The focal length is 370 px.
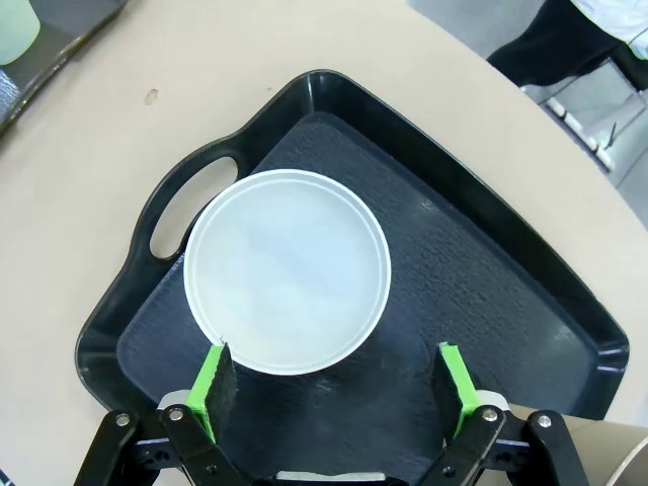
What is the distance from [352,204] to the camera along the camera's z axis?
0.209 meters

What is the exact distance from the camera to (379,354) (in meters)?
0.246

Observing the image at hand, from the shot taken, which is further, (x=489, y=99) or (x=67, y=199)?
(x=489, y=99)

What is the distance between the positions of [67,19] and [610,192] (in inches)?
23.87

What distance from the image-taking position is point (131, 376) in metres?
0.220

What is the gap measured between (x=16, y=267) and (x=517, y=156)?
44.4cm

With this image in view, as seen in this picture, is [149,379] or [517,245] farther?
[517,245]

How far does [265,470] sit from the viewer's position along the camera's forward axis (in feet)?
0.726

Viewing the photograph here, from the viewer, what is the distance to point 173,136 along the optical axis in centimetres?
25.6

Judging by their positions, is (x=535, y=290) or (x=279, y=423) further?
(x=535, y=290)

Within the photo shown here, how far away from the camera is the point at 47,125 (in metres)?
0.241

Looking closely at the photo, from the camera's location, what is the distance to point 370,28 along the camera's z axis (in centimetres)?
29.8

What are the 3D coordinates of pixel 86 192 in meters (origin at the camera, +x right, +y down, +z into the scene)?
(-0.188, -0.046, 0.239)

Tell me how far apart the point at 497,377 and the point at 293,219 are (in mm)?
197

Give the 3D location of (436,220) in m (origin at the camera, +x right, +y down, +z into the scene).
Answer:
(0.082, -0.024, 0.270)

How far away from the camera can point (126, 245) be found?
0.781 feet

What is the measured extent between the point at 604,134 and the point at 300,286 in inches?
69.96
